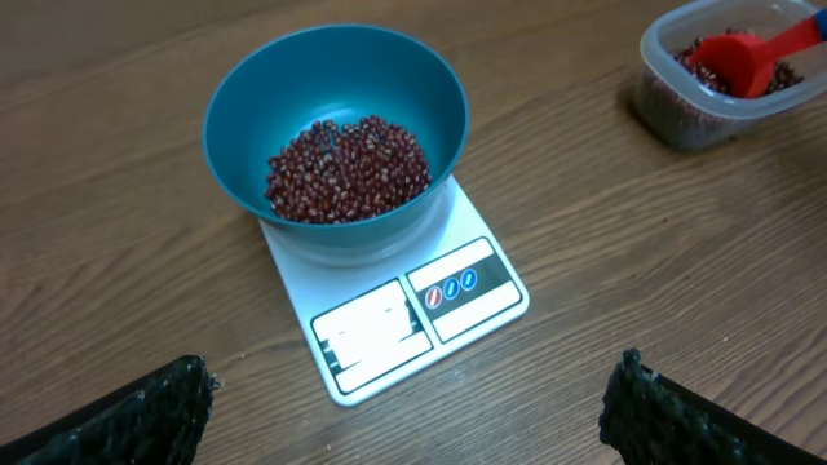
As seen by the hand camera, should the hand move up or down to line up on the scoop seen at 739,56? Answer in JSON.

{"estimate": "up"}

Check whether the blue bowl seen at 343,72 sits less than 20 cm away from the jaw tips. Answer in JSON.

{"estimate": false}

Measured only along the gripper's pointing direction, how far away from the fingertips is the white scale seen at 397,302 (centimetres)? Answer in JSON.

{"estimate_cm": 17.1}

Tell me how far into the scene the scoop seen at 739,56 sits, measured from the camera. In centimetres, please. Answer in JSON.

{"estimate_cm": 33.8}

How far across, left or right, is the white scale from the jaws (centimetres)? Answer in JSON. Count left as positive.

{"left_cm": 1.2}

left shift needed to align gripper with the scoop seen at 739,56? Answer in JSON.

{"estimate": false}

